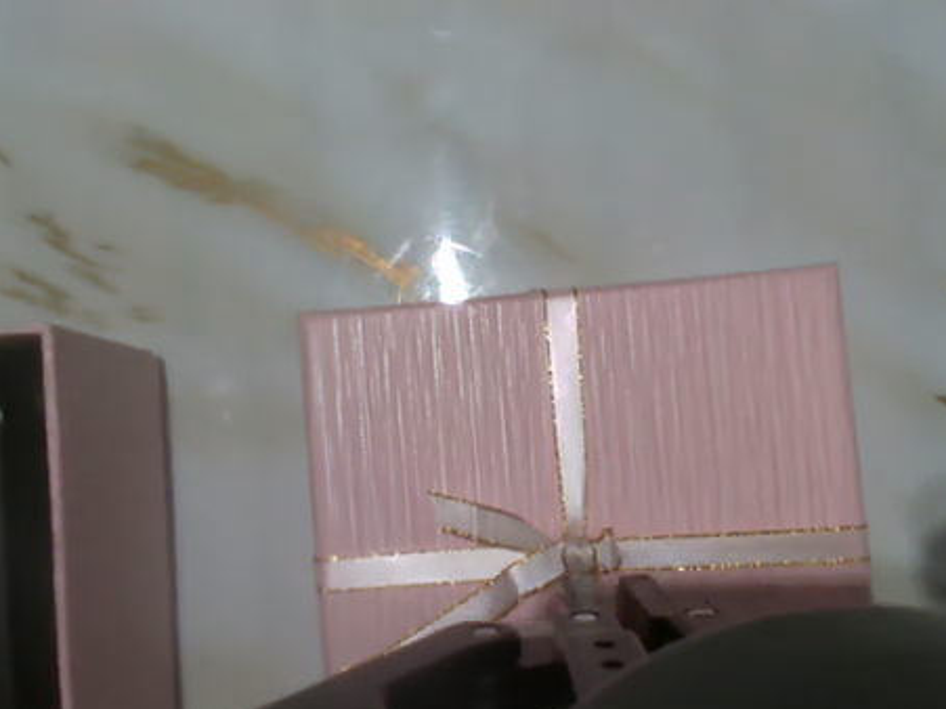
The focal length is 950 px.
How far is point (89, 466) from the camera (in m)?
0.240
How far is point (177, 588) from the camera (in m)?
0.296
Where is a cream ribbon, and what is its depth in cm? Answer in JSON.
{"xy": [521, 563], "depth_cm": 25.9}
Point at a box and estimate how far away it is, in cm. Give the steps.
Position in the image: (647, 401)
Edges: (313, 493), (855, 439)
Size in pixels = sqrt((855 - 313)**2 + (493 - 439)**2) = 545 px
Real size ~ 14.9 cm
Depth = focal length * real size / size in pixels = 950 * 14.9 / 545 = 26.0 cm
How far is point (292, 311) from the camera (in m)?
0.299
